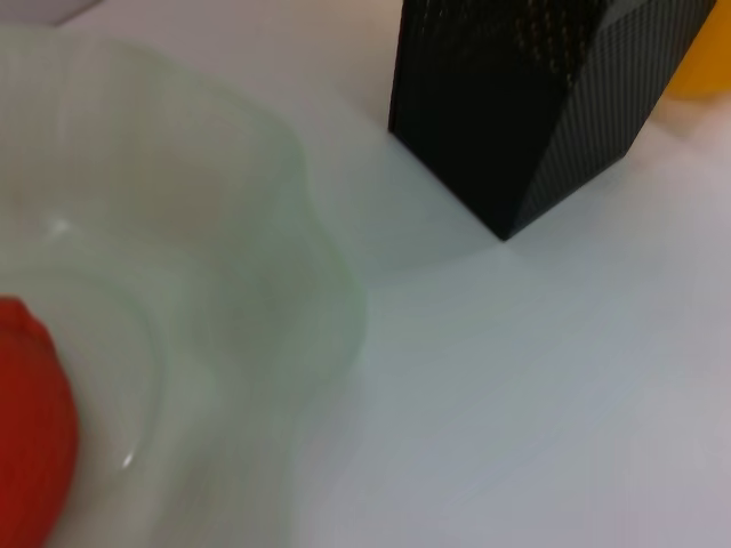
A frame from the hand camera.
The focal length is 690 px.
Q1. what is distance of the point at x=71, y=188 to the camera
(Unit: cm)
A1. 26.6 cm.

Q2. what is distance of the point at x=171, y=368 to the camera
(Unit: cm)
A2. 24.3 cm.

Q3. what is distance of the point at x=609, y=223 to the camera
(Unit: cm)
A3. 28.6 cm.

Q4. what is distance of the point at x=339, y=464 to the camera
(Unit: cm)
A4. 23.5 cm.

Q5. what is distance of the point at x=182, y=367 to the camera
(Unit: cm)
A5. 24.3 cm.

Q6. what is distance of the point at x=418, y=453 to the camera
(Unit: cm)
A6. 23.8 cm.

